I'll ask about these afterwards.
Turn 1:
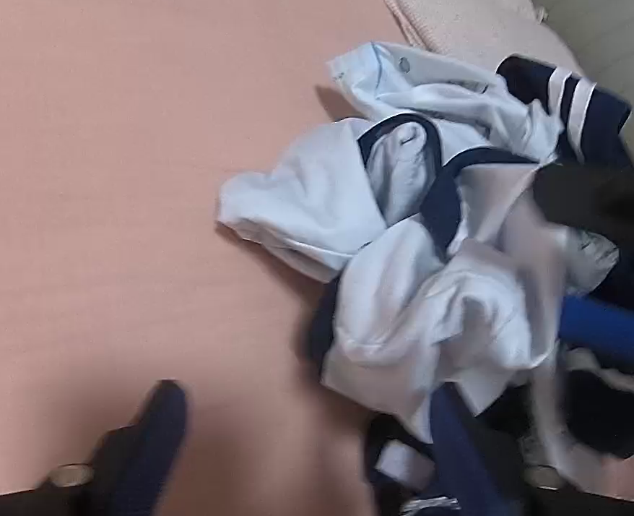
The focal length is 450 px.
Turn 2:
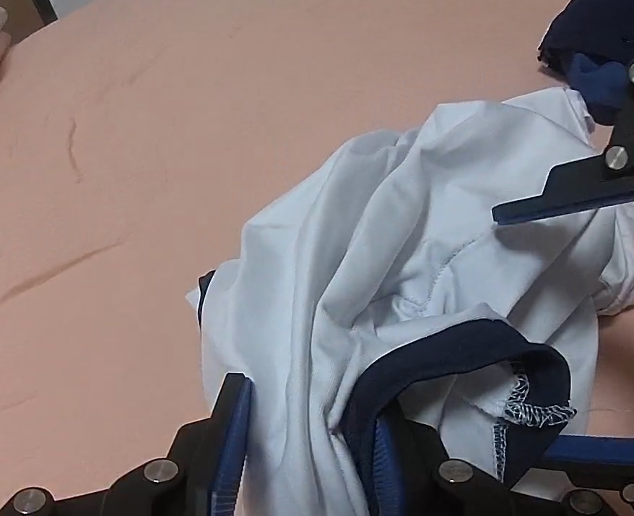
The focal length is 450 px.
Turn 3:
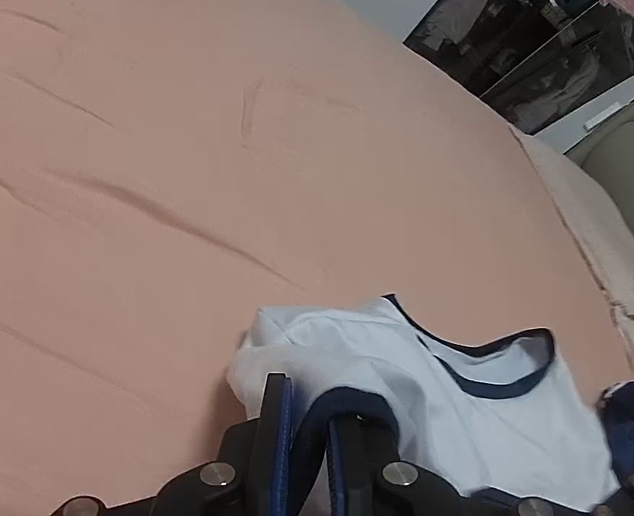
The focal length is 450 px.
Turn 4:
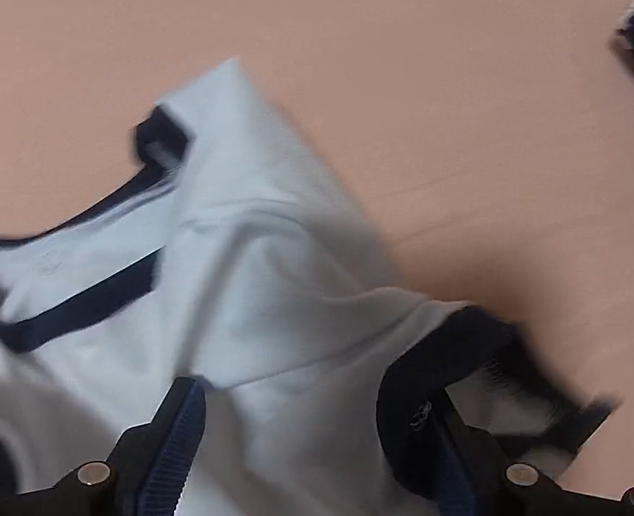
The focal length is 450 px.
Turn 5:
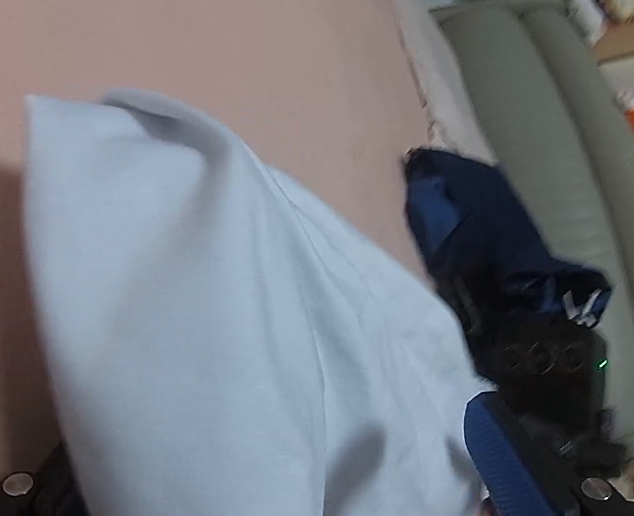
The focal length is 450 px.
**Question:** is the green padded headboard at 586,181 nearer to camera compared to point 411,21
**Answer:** No.

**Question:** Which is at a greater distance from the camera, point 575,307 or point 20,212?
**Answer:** Point 575,307.

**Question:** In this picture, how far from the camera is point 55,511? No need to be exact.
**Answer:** 0.07 meters.

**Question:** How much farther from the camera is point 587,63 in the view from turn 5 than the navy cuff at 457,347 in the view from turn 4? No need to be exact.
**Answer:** 1.19 meters.

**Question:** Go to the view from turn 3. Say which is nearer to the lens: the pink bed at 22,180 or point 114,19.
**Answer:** The pink bed at 22,180.

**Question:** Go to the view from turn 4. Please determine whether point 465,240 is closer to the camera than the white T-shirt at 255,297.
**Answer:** No.

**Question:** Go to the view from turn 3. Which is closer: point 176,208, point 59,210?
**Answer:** Point 59,210.

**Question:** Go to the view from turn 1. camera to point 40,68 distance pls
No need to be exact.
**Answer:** 0.20 meters.

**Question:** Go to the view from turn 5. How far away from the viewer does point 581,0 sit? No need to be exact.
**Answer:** 1.36 meters.

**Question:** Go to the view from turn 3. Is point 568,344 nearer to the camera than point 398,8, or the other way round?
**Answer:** Point 568,344.

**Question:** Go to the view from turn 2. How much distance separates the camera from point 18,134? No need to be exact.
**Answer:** 0.53 meters.

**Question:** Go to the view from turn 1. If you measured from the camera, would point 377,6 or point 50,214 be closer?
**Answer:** Point 50,214.

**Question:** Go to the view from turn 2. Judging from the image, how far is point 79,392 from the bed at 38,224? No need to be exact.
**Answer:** 0.21 meters.

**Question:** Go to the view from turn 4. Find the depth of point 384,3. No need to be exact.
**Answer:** 0.21 meters.

